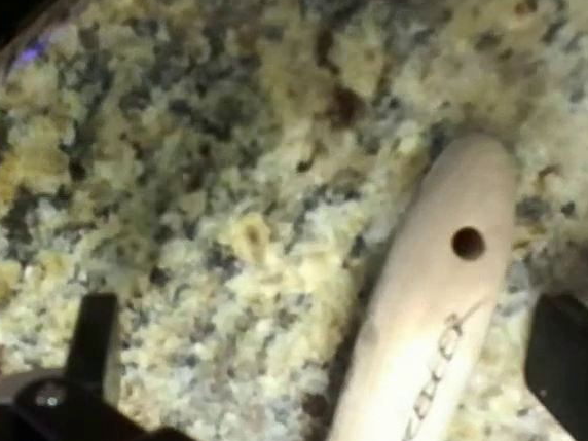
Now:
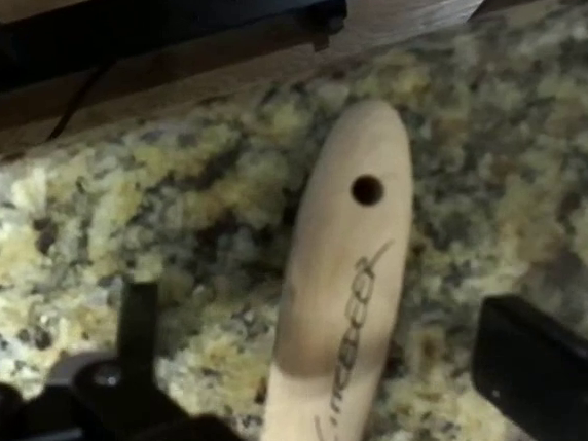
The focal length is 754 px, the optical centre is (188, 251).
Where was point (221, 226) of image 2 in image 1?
[21, 205]
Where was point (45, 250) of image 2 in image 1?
out of view
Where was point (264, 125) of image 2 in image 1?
[17, 93]
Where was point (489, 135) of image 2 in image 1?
[224, 9]
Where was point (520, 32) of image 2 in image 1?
out of view
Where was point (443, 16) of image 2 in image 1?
out of view
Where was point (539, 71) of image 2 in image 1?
out of view
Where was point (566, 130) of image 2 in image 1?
out of view
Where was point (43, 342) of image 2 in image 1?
out of view
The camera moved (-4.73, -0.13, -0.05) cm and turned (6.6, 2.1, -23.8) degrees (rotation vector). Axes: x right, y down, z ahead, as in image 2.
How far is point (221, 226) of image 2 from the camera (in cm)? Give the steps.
Same point in image 1: (21, 205)
Lens distortion: small
With the camera's turn undone = (21, 205) rotated by (-6.6, -2.1, 23.8) degrees = (9, 220)
Shift in x = 9 - 221 = -212 px
Pixels from centre = 9 - 188 = -179 px
Depth = (focal length * move right - pixels from centre * move ahead) / shift = (754 * (-4.73) - (-179) * (-0.05)) / (-212) = (-3566.42 - 8.95) / (-212) = -3575.37 / (-212) = 16.9 cm
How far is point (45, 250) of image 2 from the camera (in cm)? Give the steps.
Same point in image 1: out of view, so can't triangulate
Depth ≈ 17.3 cm
